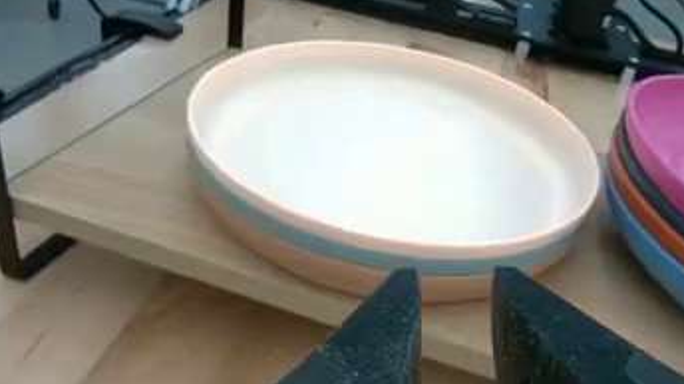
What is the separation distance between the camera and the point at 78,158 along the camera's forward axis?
0.29 m

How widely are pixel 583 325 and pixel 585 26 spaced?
0.58 meters

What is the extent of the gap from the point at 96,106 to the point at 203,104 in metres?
0.14

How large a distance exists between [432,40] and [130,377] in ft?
1.42

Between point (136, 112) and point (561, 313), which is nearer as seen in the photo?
point (561, 313)

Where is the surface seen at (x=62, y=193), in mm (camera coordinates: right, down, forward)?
(-110, 1, 267)

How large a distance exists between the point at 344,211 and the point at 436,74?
13.4cm

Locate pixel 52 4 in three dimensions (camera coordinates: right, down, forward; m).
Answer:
(-1.065, -0.694, 2.472)

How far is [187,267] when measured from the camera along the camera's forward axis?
248mm

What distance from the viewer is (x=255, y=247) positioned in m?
0.25

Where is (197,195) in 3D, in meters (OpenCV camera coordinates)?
(-0.060, 0.001, 0.280)

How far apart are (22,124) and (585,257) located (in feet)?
1.02

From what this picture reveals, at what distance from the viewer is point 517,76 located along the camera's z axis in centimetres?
55.3

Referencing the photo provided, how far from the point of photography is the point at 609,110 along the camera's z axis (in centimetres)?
52.0

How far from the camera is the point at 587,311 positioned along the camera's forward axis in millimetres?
251

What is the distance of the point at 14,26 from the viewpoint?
2.27 metres

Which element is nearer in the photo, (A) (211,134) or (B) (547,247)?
(B) (547,247)

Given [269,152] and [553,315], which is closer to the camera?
[553,315]

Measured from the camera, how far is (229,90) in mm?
317

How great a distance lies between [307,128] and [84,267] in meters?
0.12

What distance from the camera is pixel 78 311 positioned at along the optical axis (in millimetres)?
272

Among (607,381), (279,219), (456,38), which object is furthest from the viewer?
(456,38)

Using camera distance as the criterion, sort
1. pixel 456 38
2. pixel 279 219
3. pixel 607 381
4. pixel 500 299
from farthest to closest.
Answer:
pixel 456 38
pixel 279 219
pixel 500 299
pixel 607 381
